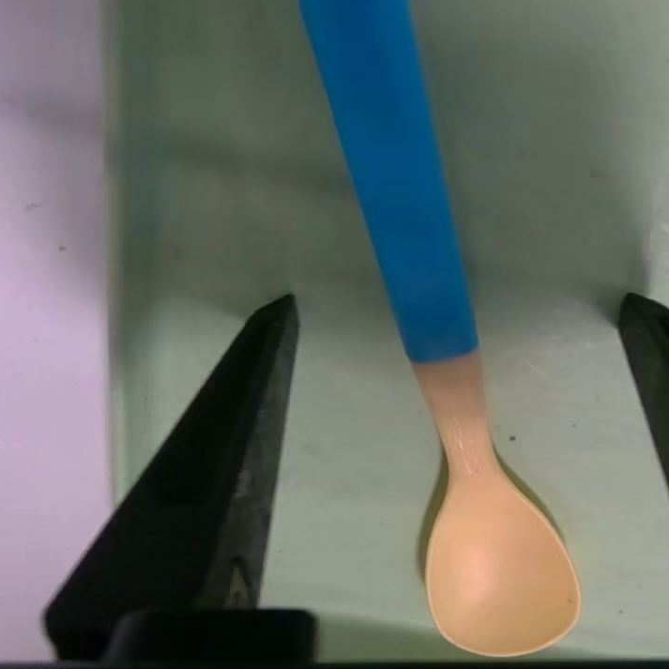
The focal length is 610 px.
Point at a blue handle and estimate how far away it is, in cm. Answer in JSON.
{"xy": [357, 26], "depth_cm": 8.1}
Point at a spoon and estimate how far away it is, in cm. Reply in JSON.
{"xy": [504, 591], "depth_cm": 15.6}
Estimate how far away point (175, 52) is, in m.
0.090
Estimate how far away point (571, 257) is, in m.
0.107
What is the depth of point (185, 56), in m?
0.090
